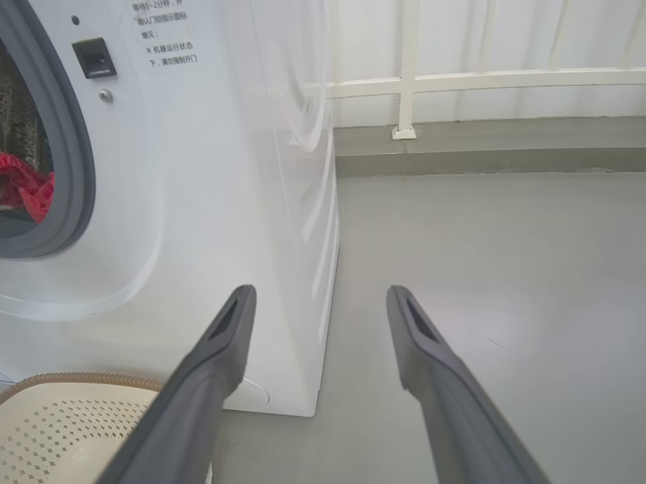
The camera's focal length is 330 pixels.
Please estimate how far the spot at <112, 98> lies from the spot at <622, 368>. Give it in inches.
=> roughly 29.0 in
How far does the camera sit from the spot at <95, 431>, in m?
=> roughly 0.452 m
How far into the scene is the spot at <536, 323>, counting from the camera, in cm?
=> roughly 58.7 cm
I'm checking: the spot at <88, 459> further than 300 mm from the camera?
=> yes
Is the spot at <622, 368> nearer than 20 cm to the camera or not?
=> no
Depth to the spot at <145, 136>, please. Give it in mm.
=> roughly 239 mm
